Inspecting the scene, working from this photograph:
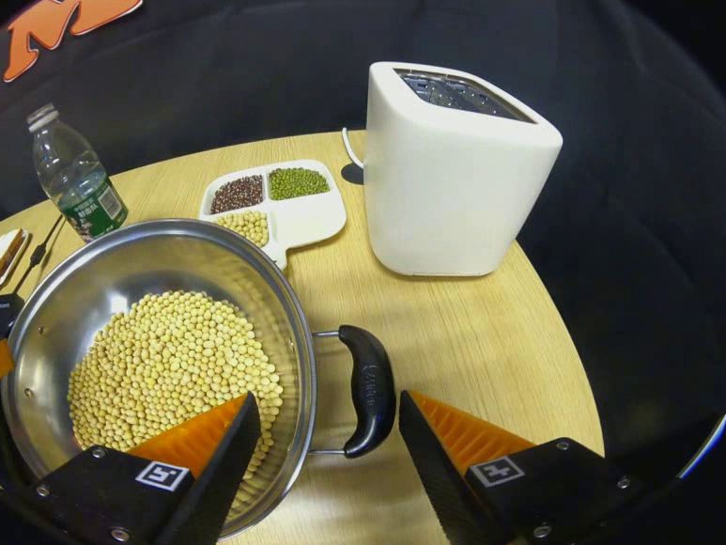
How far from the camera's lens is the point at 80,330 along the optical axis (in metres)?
0.181

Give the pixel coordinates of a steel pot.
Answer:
(51, 329)

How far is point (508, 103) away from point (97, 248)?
0.378 meters

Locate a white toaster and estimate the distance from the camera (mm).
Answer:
(451, 174), 175 mm

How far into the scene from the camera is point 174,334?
210mm

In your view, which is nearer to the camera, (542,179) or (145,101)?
(542,179)

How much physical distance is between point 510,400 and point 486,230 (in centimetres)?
14.7

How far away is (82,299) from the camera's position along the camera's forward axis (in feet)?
0.598

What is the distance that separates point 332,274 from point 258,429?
16.6cm

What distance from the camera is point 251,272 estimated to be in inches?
7.45

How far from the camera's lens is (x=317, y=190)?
1.103ft

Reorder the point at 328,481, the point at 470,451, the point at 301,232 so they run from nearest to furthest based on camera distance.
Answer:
the point at 470,451 → the point at 328,481 → the point at 301,232

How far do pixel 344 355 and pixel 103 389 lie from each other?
0.693 feet

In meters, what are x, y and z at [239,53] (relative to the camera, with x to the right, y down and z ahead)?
(-0.186, -0.415, 0.339)

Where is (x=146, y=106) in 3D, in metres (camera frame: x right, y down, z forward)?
(-0.374, -0.342, 0.353)

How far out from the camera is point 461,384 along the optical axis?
0.201m

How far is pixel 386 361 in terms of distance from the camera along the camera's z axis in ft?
0.530

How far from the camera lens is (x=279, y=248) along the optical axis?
266mm

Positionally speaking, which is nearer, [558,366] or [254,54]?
[558,366]
